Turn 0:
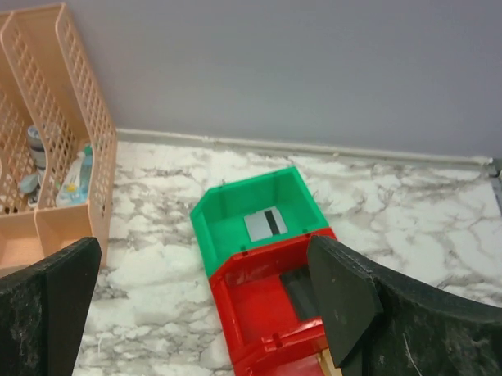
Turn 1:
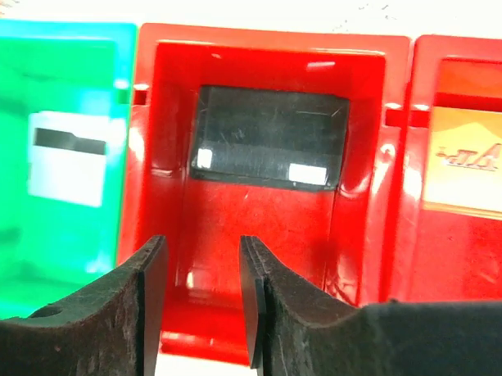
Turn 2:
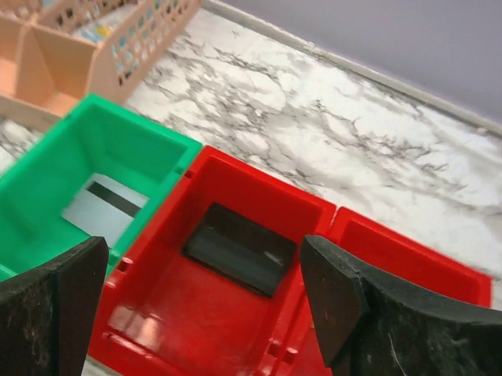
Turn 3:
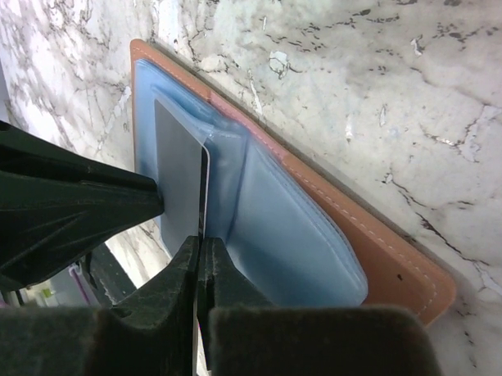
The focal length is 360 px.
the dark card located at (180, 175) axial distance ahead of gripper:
2.8 centimeters.
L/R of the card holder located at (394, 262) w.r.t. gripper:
Right.
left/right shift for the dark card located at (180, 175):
Left 1.1 centimeters.
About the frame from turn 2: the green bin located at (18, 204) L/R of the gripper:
Left.
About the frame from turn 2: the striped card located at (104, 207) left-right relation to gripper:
Left.
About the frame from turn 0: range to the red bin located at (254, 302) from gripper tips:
38.1 centimeters.
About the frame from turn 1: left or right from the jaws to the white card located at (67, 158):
Left.
